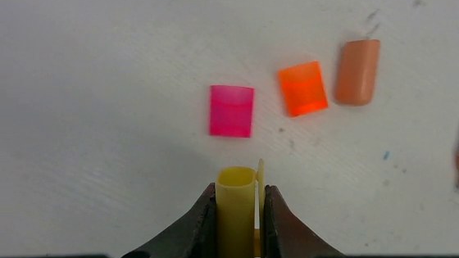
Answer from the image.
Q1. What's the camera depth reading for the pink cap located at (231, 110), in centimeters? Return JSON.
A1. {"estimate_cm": 19.0}

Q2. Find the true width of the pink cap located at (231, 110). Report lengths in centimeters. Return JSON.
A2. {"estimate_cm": 2.6}

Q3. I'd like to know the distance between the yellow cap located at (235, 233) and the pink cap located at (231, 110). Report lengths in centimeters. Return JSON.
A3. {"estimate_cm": 9.3}

